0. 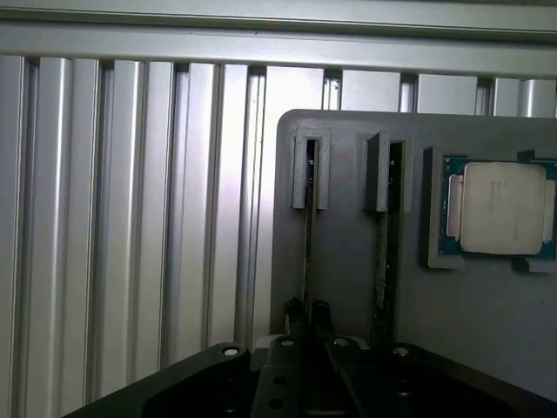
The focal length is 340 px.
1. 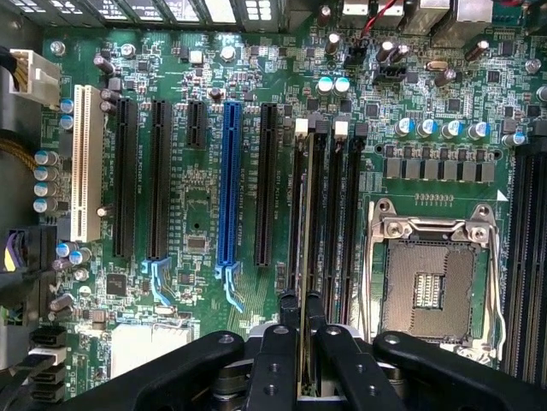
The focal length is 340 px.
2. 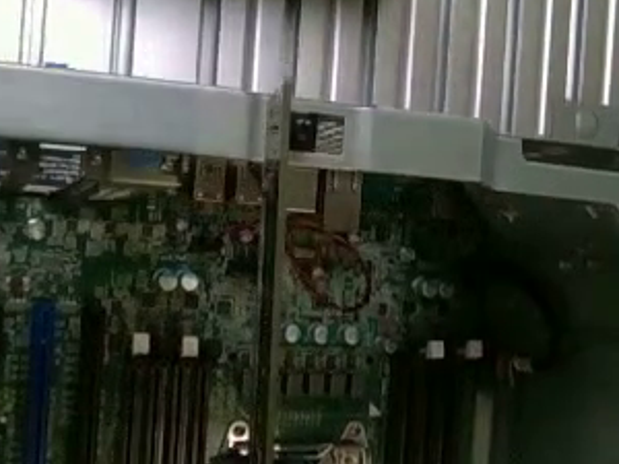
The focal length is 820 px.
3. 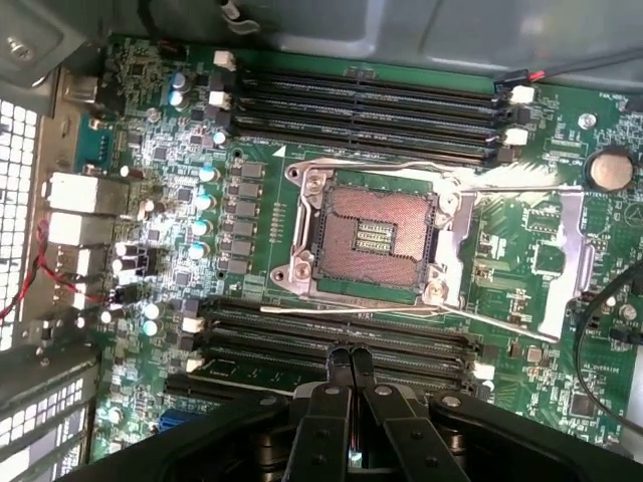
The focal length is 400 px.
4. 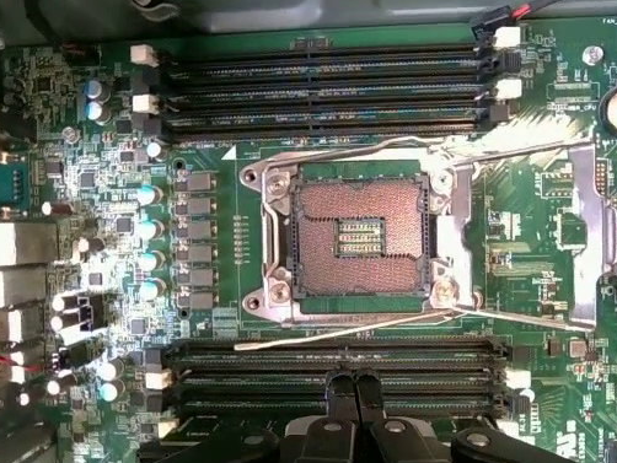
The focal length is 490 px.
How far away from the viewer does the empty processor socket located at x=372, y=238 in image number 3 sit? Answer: Approximately 8.3 inches.
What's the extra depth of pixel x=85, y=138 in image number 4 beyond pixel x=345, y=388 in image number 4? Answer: That's about 3.3 inches.
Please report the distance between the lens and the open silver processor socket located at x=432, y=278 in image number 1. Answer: It's about 7.6 inches away.
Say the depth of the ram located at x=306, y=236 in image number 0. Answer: Close to 6.5 inches.
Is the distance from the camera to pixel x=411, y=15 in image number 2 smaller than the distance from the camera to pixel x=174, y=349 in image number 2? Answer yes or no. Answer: no
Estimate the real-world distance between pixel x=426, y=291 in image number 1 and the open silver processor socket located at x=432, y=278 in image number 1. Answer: I get 0.3 inches.
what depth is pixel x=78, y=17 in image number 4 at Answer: Approximately 7.9 inches.
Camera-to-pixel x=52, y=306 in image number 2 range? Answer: Maybe 12.4 inches.
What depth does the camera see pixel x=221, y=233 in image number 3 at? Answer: Roughly 8.5 inches from the viewpoint.
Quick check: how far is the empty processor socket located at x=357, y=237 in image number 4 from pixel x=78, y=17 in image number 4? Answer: Around 5.8 inches, point to point.
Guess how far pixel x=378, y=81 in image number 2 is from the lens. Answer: 15.9 inches.
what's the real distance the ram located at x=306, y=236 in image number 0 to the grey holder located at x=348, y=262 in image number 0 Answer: Just about 1.0 inches.
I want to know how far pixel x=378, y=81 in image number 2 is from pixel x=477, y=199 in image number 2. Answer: 3.7 inches
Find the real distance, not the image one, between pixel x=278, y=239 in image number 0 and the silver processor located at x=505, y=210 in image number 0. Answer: Somewhere around 4.1 inches.
